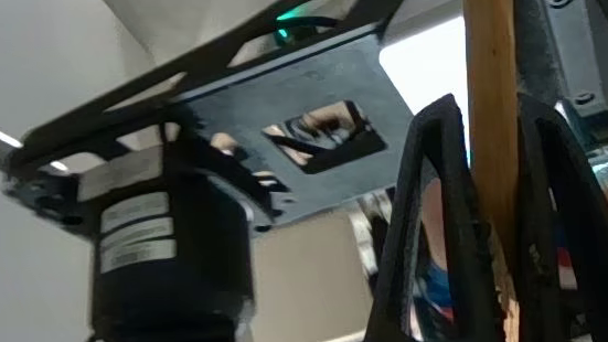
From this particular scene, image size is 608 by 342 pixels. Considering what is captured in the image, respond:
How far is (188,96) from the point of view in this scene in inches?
14.96

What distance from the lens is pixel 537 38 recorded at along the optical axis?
330mm

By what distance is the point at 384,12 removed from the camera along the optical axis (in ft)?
1.108

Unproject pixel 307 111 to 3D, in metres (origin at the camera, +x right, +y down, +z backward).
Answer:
(0.002, -0.032, -0.390)

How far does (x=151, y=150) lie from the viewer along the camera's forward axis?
0.407 metres

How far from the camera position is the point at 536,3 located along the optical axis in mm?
312

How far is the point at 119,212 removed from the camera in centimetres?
40.1

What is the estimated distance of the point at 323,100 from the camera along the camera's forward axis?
380mm

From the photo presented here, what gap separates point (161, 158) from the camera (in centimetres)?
40.2

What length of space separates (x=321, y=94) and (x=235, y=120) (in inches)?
1.99

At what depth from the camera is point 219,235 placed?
0.403 meters

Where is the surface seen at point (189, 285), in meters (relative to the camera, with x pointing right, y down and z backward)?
(-0.057, 0.058, -0.380)

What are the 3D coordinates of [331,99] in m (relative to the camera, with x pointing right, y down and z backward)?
(0.015, -0.037, -0.379)
